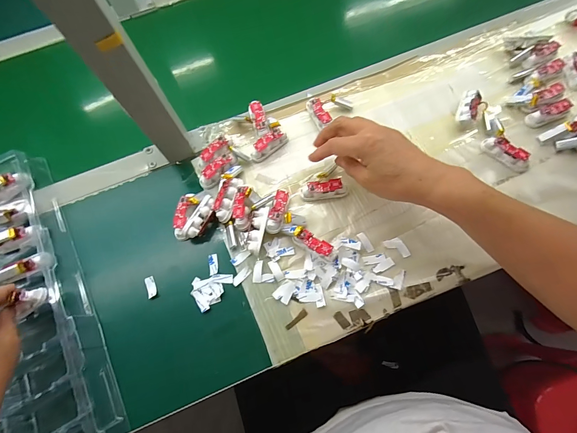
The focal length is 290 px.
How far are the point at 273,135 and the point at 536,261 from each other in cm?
32.1

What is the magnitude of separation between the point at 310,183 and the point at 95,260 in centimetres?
29.6

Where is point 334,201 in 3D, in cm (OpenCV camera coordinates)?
(6.0, -2.0, 38.9)

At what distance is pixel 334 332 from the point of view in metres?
0.33

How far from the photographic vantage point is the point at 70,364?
12.21 inches

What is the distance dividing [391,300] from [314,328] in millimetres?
94

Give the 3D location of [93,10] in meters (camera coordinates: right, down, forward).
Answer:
(-0.157, -0.165, 0.236)

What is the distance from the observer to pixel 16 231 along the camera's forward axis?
0.37 meters

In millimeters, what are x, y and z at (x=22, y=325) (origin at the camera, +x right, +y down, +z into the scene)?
(-312, 128, 346)

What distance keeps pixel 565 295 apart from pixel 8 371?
50.6 cm

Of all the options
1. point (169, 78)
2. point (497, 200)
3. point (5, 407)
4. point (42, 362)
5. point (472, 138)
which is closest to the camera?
point (497, 200)

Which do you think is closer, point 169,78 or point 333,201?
point 333,201

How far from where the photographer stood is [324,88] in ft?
1.49

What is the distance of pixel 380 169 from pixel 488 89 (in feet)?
0.93

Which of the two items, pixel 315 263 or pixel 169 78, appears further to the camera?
pixel 169 78

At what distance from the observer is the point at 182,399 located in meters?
0.32

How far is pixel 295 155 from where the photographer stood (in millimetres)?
423

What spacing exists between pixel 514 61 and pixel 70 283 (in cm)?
70.2

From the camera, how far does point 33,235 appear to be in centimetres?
37.2

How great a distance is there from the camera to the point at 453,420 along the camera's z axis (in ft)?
1.12

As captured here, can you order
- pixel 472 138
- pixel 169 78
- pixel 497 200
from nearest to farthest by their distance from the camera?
pixel 497 200 → pixel 472 138 → pixel 169 78

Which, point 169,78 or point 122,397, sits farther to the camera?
point 169,78

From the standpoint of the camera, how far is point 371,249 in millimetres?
364
